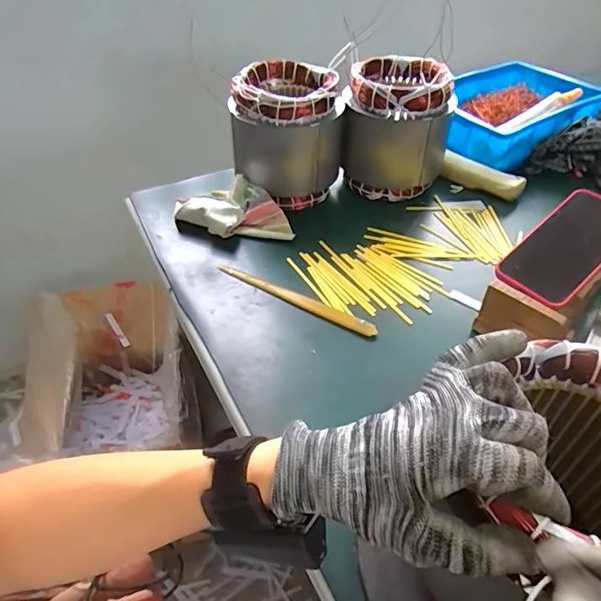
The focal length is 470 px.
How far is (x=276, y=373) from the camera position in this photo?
1.596ft

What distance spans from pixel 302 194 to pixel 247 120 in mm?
124

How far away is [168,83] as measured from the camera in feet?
4.121

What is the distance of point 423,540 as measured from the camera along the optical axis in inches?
8.58

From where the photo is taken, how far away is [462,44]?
138.9cm

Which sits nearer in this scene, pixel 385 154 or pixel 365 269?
pixel 365 269

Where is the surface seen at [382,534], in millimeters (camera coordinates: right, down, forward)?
(40, 115, 229)

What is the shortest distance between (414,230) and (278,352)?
0.918 ft

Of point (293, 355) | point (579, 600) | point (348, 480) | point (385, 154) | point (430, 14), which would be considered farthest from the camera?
point (430, 14)

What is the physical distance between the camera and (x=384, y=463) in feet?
0.757

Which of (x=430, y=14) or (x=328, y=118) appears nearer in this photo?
(x=328, y=118)

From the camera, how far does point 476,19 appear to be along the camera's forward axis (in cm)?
133.9

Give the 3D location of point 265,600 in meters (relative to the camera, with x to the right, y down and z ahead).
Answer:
(-0.070, 0.603, 0.938)

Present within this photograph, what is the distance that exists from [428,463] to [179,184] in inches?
24.49

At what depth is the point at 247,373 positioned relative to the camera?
478mm

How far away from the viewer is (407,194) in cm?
68.3

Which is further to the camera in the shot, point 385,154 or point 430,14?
point 430,14

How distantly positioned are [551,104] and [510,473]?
74.2cm

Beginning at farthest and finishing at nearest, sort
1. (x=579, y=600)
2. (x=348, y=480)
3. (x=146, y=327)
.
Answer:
(x=146, y=327)
(x=348, y=480)
(x=579, y=600)

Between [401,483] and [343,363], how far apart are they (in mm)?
272

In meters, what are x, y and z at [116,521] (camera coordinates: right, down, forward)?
(-0.107, 0.129, 0.272)

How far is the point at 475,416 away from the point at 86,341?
97.5 centimetres

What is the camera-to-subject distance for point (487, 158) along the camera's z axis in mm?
715
